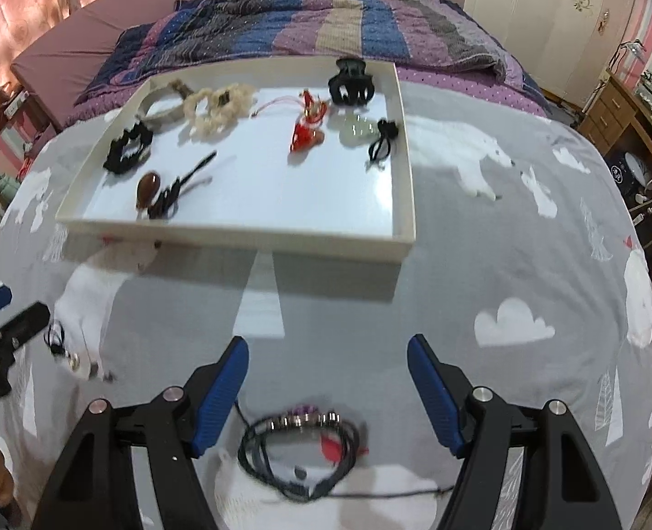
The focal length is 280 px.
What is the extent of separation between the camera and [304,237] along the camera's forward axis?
6.70 inches

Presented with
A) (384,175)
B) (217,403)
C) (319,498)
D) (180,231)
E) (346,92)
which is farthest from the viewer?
(346,92)

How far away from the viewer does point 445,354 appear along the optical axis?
0.550 feet

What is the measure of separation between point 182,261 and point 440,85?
3.048 feet

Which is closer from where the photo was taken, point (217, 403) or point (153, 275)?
point (217, 403)

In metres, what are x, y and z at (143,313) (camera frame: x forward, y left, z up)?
(0.178, 0.138, -0.037)

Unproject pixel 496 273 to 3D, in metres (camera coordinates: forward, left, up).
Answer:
(0.189, -0.132, -0.007)

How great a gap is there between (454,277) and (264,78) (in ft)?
0.97

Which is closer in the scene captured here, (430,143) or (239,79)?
(430,143)

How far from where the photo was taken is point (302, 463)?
14.1cm

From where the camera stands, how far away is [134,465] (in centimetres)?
13.0

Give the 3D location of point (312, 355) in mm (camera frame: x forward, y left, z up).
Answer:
(169, 9, -56)

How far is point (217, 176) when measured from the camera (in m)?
0.23

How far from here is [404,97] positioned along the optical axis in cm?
27.3

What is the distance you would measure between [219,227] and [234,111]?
0.15 meters

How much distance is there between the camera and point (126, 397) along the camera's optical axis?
0.497ft

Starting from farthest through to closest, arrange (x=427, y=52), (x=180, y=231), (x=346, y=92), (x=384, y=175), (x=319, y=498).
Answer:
(x=427, y=52)
(x=346, y=92)
(x=384, y=175)
(x=180, y=231)
(x=319, y=498)

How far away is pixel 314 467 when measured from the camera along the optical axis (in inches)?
5.52

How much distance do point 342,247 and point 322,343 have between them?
0.203ft

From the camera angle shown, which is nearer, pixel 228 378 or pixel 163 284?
pixel 228 378

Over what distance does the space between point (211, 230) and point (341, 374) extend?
123mm

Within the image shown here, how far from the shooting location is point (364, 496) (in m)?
0.13

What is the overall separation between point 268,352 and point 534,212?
0.848 feet
